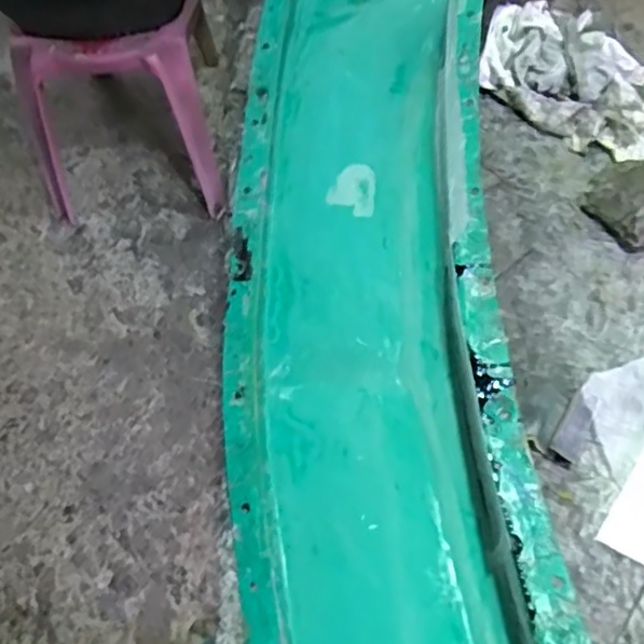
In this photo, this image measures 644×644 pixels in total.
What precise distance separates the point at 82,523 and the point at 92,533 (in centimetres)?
3.1

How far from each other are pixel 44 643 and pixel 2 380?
1.875 feet

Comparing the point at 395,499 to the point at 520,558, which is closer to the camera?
the point at 520,558

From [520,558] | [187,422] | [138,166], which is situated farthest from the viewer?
[138,166]

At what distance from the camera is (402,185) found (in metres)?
0.702

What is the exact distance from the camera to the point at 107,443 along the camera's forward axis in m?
1.417

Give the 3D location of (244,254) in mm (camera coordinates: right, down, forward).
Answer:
(-78, -68, 659)

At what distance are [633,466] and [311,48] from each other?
1.834 feet

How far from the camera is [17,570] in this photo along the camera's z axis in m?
1.295

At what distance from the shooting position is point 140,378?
1483 millimetres

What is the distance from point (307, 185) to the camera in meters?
0.698

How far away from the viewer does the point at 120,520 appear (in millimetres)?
1341

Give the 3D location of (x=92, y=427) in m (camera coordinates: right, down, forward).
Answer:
(-0.506, 0.233, 1.428)

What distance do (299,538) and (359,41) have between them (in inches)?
21.66

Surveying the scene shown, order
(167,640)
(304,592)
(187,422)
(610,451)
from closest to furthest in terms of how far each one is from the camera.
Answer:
(304,592), (610,451), (167,640), (187,422)

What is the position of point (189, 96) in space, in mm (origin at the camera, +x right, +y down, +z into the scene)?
(-283, -478, 1397)

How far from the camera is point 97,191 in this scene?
1732 millimetres

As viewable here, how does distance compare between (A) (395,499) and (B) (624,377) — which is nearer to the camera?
(A) (395,499)

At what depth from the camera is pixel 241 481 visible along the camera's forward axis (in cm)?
57.2

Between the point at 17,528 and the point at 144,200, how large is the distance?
2.840ft

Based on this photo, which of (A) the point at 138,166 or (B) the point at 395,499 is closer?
(B) the point at 395,499

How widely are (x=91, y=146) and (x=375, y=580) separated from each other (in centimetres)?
156.9

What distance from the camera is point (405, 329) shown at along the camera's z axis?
632 millimetres
